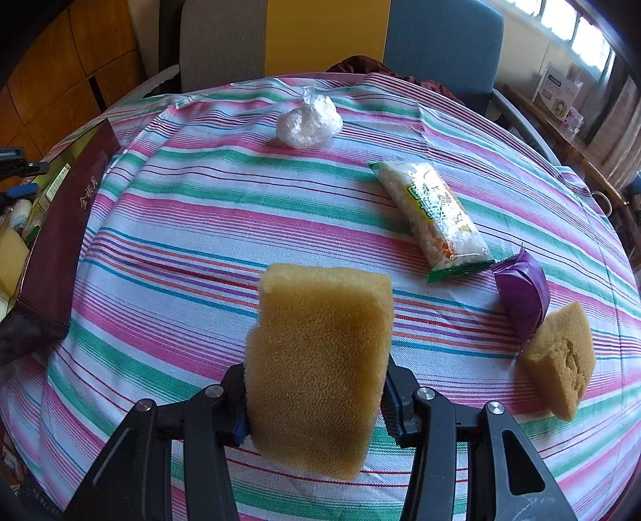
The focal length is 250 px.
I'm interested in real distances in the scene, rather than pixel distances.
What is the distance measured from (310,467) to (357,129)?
0.268 meters

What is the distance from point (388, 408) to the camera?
7.6 cm

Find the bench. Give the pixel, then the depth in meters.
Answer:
(200,209), 0.161 meters

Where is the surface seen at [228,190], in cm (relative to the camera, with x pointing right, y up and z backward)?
(-6.9, 6.8, -17.0)

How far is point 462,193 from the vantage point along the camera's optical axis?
0.606 feet

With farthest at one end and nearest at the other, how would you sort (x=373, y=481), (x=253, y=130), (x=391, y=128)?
1. (x=391, y=128)
2. (x=253, y=130)
3. (x=373, y=481)

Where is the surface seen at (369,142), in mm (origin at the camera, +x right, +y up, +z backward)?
(48, 132, -206)

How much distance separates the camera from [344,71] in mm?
368

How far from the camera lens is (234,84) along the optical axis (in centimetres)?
34.2

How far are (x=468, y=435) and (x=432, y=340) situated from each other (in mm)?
70

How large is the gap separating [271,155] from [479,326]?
207 mm

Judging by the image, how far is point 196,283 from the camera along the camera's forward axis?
0.135 metres

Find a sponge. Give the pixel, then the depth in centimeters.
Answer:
[320,360], 6.5 centimeters

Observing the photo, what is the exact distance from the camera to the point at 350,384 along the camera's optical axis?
6.5 centimetres

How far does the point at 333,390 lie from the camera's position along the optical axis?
6.6 cm

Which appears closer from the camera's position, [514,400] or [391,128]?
[514,400]

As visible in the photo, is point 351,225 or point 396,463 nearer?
point 396,463

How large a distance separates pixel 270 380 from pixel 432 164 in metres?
0.228

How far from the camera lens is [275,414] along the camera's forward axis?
69 millimetres
